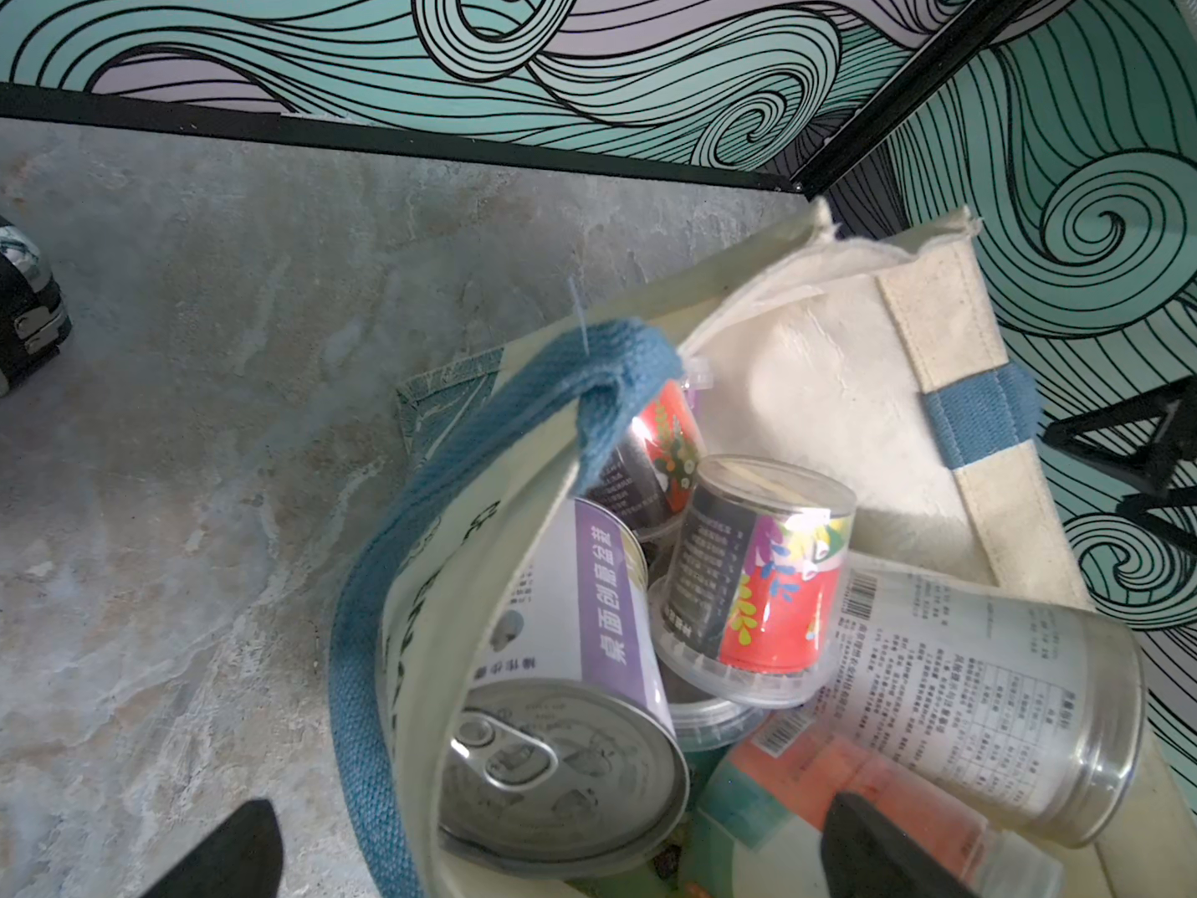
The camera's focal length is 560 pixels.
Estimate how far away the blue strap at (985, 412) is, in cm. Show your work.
True span ≈ 3.6 cm
Edge pixels: (972, 376), (999, 449)
Span in pixels = sqrt((999 - 972)^2 + (449 - 376)^2) = 78 px
Distance from the camera = focal length * true span / span in pixels = 560 * 3.6 / 78 = 25.8 cm
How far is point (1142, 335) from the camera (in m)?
0.512
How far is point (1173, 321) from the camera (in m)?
0.495
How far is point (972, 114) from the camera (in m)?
0.564
